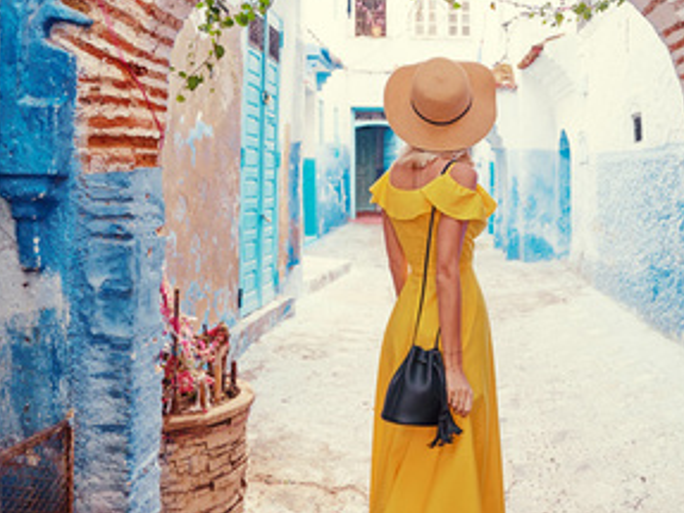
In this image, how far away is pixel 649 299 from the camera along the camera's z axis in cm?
819

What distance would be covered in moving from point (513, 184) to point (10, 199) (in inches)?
510

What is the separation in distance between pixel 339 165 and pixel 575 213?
34.9ft

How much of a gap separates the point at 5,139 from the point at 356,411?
3.38 meters

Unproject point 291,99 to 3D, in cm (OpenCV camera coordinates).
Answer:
(-54, -185, 980)

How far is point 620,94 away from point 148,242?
769 centimetres

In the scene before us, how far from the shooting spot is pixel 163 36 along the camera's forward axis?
121 inches

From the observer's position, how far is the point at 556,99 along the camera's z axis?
13439mm

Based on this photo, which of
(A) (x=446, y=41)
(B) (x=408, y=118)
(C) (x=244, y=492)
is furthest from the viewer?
(A) (x=446, y=41)

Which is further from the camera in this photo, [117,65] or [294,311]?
[294,311]

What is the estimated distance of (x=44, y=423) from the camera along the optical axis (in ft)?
10.4

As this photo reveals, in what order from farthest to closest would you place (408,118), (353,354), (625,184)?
(625,184) → (353,354) → (408,118)

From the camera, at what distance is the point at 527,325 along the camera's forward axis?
8754 millimetres

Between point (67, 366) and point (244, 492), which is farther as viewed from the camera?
point (244, 492)

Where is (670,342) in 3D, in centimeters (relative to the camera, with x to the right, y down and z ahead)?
(305, 81, 733)

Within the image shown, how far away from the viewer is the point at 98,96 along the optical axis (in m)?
2.99

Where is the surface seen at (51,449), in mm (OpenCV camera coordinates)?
(-941, 635, 3133)

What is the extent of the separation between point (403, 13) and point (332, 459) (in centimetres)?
1688

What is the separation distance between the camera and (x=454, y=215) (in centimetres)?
263

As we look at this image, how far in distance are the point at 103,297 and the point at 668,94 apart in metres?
6.32

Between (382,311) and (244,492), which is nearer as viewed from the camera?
(244,492)

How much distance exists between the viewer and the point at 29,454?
10.2 ft

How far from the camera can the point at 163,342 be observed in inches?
153
